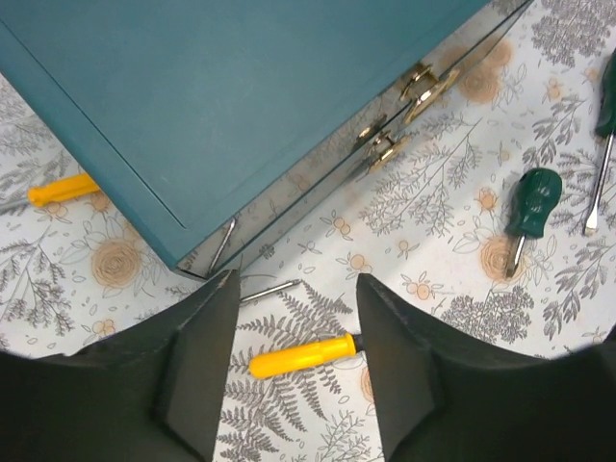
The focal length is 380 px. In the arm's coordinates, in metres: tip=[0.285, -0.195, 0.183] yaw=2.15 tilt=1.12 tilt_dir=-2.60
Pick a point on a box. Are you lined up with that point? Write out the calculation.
Box: at (217, 117)
Where the gripper would land if lowered straight down: (282, 304)
Offset right in the image ≈ -0.036 m
Offset up in the image ≈ 0.070 m
Image right, in the arm's axes = (cos(yaw), sin(yaw)) = (cos(2.15), sin(2.15)) = (-0.547, 0.837)
Image up, in the arm's axes = (-sin(yaw), cos(yaw)) = (-0.837, -0.547)
Move = offset right * image right + offset up * image up = -0.036 * (-0.547, 0.837) + 0.070 * (-0.837, -0.547) = (-0.039, -0.068) m
Goal = tip + move = (0.285, -0.195) + (-0.039, -0.068) = (0.246, -0.263) m
Distance to move = sqrt((-0.039)^2 + (-0.068)^2) = 0.078 m
Lined up (within 0.02 m)? 0.078 >= 0.02, so no
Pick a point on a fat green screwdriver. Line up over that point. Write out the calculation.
Fat green screwdriver: at (537, 192)
Where the gripper would land if lowered straight down: (282, 304)
Offset right in the image ≈ 0.209 m
Offset up in the image ≈ 0.091 m
Image right, in the arm's axes = (cos(yaw), sin(yaw)) = (cos(2.15), sin(2.15)) = (-0.547, 0.837)
Image up, in the arm's axes = (-sin(yaw), cos(yaw)) = (-0.837, -0.547)
Move = offset right * image right + offset up * image up = 0.209 * (-0.547, 0.837) + 0.091 * (-0.837, -0.547) = (-0.190, 0.125) m
Goal = tip + move = (0.285, -0.195) + (-0.190, 0.125) = (0.095, -0.070) m
Distance to move = sqrt((-0.190)^2 + 0.125^2) = 0.227 m
Lined up before moving (within 0.02 m)? 0.227 >= 0.02, so no
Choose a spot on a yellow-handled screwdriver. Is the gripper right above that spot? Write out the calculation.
Yellow-handled screwdriver: at (80, 185)
Where the gripper would land if lowered straight down: (282, 304)
Offset right in the image ≈ -0.164 m
Offset up in the image ≈ 0.091 m
Image right, in the arm's axes = (cos(yaw), sin(yaw)) = (cos(2.15), sin(2.15)) = (-0.547, 0.837)
Image up, in the arm's axes = (-sin(yaw), cos(yaw)) = (-0.837, -0.547)
Move = offset right * image right + offset up * image up = -0.164 * (-0.547, 0.837) + 0.091 * (-0.837, -0.547) = (0.014, -0.187) m
Goal = tip + move = (0.285, -0.195) + (0.014, -0.187) = (0.299, -0.382) m
Distance to move = sqrt(0.014^2 + (-0.187)^2) = 0.188 m
Lined up (within 0.02 m)? 0.188 >= 0.02, so no
